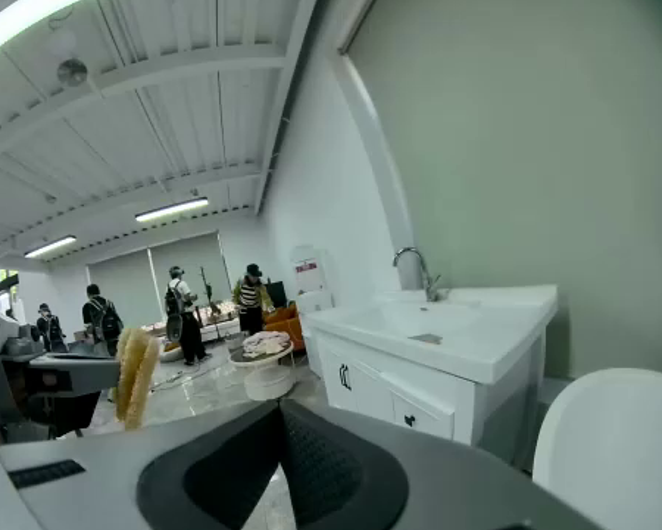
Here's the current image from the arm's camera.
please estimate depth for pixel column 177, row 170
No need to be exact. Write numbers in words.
Two hundred seventy centimetres
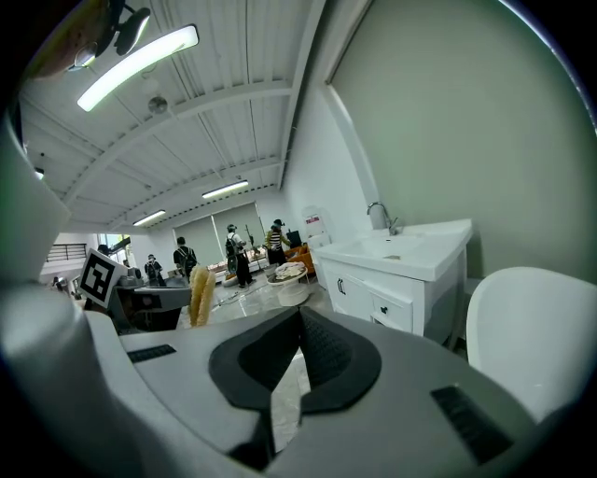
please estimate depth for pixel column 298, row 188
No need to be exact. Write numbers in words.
Three hundred eighteen centimetres
